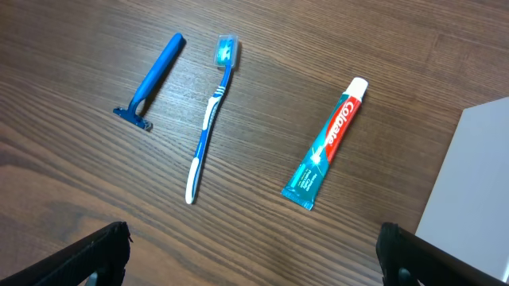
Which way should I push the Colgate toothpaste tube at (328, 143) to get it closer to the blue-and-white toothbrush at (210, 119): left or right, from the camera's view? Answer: Left.
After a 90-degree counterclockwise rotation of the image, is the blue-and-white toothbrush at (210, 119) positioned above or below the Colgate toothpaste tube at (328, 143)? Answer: Below.
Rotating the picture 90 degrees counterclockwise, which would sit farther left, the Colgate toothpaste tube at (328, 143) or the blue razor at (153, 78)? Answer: The blue razor.
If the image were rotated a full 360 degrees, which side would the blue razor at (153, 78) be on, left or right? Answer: Left.
